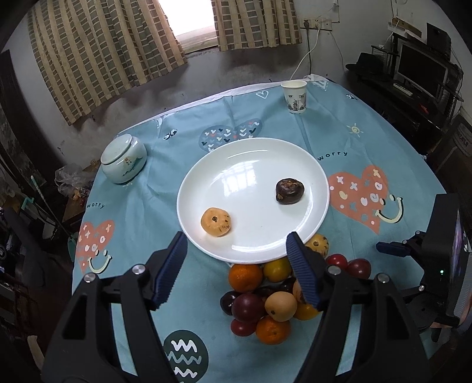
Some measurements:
1. From this vantage point, how far off is the light blue patterned cloth seen at [369, 165] (cm)? Number only.
30.3
2. Set the gripper width for the dark brown fruit seen at [290, 191]: how wide is it (cm)? Number only.
4.7
3. The lidded ceramic jar seen at [123, 159] or the dark brown fruit seen at [290, 191], farther from camera?
lidded ceramic jar
4. How much distance lies between the white plate seen at [254, 165] and the light blue patterned cloth seen at [369, 165], point to point (cm)? Number only.
24.8
